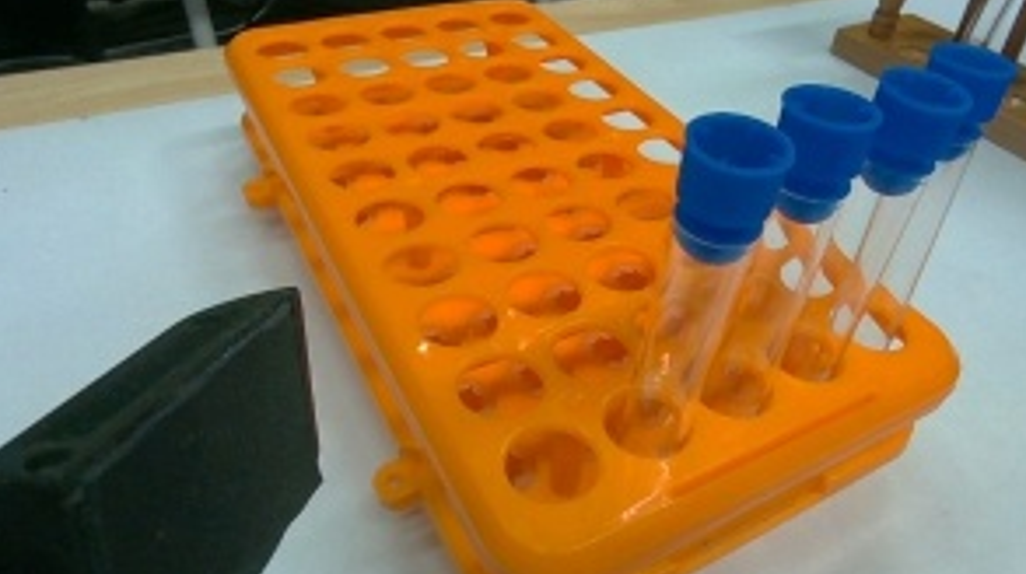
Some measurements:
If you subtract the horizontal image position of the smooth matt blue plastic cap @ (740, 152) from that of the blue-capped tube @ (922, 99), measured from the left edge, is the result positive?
yes
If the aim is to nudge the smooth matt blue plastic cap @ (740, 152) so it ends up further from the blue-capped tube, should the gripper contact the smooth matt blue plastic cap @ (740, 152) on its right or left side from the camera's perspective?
right
